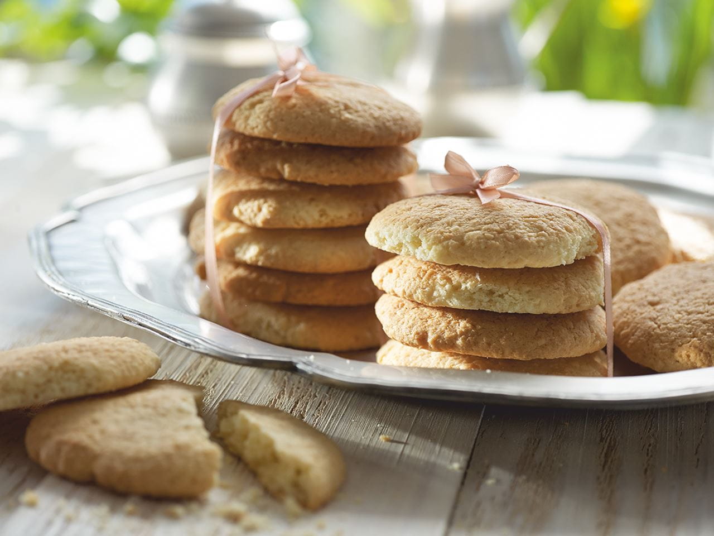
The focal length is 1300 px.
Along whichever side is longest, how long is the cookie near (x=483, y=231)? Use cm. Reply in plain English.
About 7.3 centimetres.
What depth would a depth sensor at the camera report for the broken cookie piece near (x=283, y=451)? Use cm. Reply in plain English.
38.0 centimetres.
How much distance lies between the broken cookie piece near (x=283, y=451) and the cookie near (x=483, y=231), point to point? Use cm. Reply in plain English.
About 9.4 centimetres apart.
